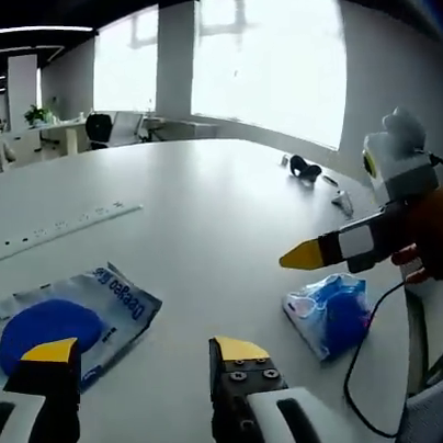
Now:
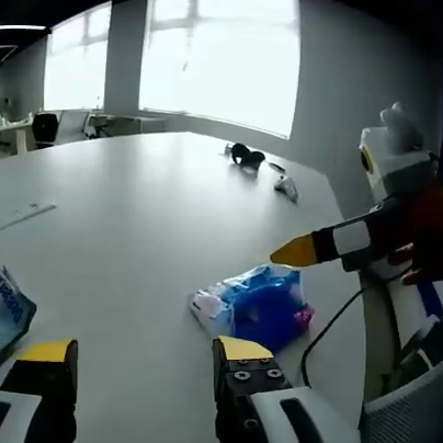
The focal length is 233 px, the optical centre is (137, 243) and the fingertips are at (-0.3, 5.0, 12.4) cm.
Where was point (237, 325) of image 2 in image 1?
[326, 324]
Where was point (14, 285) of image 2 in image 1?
[129, 282]
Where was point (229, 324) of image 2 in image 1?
[319, 323]
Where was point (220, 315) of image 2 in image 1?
[311, 315]
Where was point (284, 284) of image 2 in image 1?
[354, 292]
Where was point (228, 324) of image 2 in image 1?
[318, 323]
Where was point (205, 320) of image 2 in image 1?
[297, 321]
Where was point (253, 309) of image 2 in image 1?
[332, 313]
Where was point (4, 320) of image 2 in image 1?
[120, 317]
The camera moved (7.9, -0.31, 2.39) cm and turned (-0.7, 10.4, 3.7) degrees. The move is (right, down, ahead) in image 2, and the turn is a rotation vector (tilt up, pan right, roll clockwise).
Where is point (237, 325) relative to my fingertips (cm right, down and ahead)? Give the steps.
Same point in image 1: (326, 324)
Lens distortion: too large to triangulate
Depth ≈ 19.9 cm
Right of the camera ≈ 9.5 cm
Down from the camera ≈ 7.8 cm
From the fingertips = (right, down, depth) − fingertips = (9.5, 7.8, 19.9) − (-0.3, 5.0, 12.4) = (9.8, 2.8, 7.5) cm
If I closed now, would that point be between the fingertips? no
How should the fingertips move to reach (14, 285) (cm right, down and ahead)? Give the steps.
Same point in image 1: (129, 282)
Lens distortion: too large to triangulate
Depth ≈ 21.6 cm
Right of the camera ≈ -12.9 cm
Down from the camera ≈ 4.4 cm
From the fingertips = (right, down, depth) − fingertips = (-12.9, 4.4, 21.6) − (-0.3, 5.0, 12.4) = (-12.6, -0.6, 9.2) cm
If I closed now, would that point be between the fingertips? no
